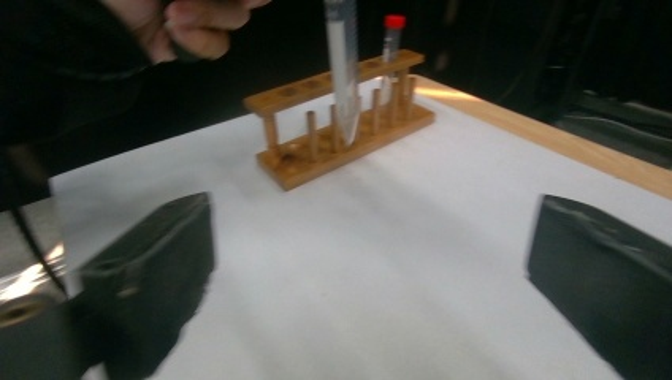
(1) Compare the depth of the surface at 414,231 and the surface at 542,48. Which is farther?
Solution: the surface at 542,48
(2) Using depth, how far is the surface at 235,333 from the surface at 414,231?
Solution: approximately 0.174 m
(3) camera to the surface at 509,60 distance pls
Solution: approximately 1.387 m
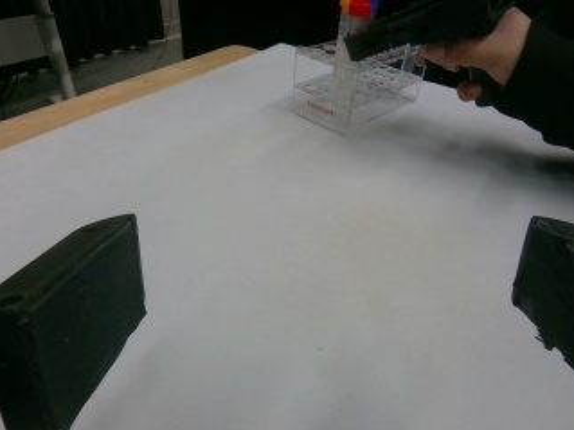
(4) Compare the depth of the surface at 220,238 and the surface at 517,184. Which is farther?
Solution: the surface at 517,184
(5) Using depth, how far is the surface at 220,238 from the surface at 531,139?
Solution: approximately 0.383 m
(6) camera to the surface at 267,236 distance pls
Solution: approximately 0.289 m
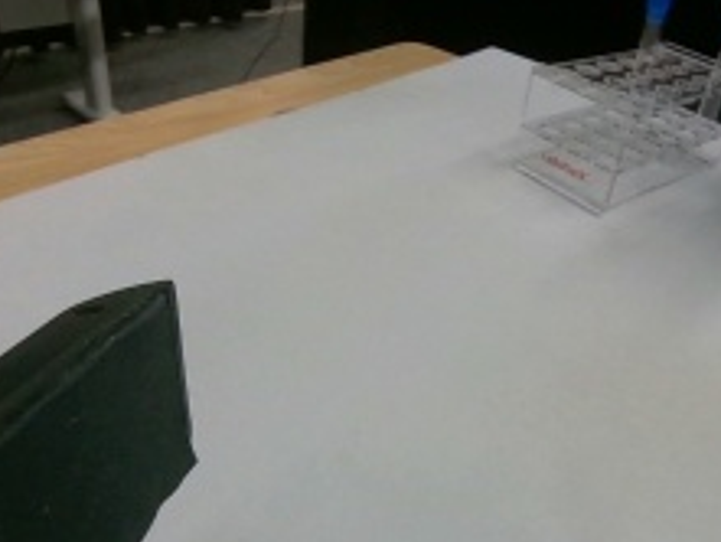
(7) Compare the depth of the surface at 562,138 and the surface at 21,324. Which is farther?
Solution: the surface at 562,138
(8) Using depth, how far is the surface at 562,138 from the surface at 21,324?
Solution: approximately 0.334 m
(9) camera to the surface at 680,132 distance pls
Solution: approximately 0.474 m
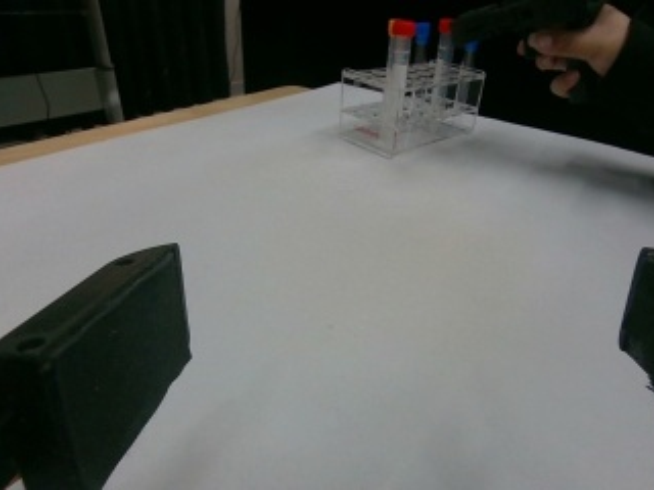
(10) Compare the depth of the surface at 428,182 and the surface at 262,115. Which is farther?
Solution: the surface at 262,115
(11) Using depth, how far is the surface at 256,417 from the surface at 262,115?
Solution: approximately 0.438 m
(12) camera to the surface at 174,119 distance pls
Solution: approximately 0.585 m
